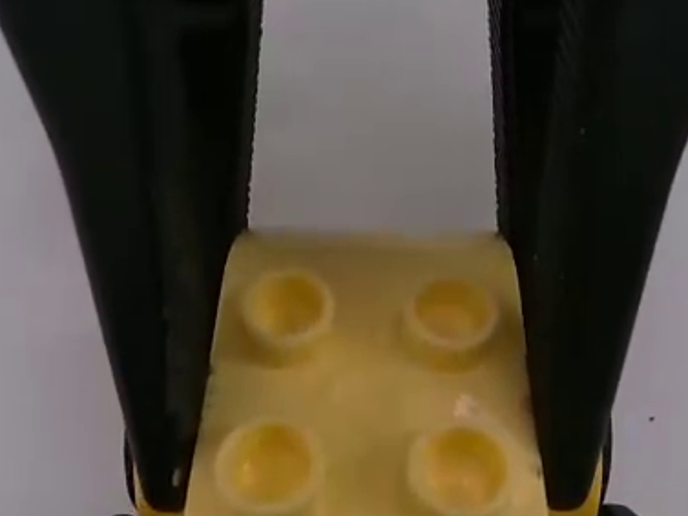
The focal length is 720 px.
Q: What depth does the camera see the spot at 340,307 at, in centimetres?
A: 7.8 centimetres
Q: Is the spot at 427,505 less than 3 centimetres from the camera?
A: no
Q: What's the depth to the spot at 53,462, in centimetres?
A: 11.1 centimetres
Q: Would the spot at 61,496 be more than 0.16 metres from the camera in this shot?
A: no
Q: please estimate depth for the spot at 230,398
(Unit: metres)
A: 0.072 metres
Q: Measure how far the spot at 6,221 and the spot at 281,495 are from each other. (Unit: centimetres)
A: 10.4 centimetres
